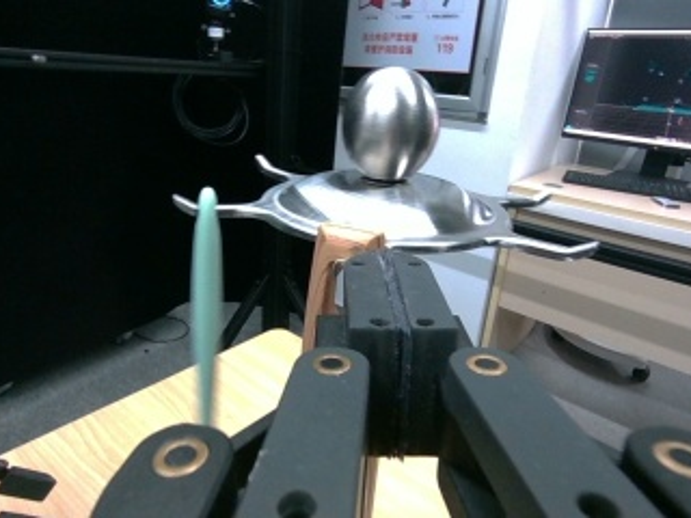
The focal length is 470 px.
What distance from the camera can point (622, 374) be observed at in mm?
1813

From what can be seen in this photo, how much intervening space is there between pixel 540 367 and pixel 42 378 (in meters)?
1.802

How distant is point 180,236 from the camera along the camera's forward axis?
170.2cm

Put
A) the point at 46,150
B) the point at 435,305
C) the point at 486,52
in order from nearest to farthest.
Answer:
the point at 435,305 → the point at 46,150 → the point at 486,52

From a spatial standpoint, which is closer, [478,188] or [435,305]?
[435,305]

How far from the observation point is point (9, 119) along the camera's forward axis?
1172 mm

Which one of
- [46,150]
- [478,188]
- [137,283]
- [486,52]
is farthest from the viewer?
[137,283]

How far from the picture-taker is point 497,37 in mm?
1337

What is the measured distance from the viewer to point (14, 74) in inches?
45.08

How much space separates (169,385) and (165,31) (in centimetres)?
111.9

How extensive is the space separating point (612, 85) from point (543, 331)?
3.460ft

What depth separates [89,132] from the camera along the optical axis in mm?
1334

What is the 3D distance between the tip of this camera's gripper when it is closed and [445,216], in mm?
42

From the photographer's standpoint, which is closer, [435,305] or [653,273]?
[435,305]

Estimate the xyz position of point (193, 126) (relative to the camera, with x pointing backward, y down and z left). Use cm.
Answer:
(-150.9, -42.9, 49.1)

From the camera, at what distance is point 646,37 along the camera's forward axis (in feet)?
4.795

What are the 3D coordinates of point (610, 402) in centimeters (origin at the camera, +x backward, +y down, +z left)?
(-165.1, 50.6, -93.3)

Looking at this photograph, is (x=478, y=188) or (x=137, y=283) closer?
(x=478, y=188)

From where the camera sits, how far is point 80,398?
1.495 meters

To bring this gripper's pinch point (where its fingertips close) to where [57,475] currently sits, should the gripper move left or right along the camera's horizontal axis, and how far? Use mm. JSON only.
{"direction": "left", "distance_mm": 326}

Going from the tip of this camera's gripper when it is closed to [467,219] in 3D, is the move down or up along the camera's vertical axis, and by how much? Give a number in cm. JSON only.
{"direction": "up", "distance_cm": 1.9}

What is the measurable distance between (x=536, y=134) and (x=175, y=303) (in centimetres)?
141.9

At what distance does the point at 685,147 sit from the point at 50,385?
7.166 feet

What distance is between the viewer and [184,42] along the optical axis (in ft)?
4.621

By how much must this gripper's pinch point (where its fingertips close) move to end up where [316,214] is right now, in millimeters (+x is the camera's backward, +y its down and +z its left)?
(-25, -19, 17)

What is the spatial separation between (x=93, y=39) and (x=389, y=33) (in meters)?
0.888

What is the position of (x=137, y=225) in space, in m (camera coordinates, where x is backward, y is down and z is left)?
(-1.554, -0.112, 0.693)
